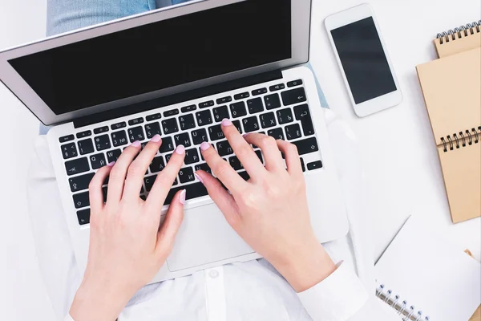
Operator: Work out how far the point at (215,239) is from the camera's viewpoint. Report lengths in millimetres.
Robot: 709
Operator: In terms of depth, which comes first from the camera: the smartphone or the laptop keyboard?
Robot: laptop keyboard
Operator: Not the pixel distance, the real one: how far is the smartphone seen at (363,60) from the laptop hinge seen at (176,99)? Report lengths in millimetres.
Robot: 252
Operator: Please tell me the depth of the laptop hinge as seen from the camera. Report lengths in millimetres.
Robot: 708
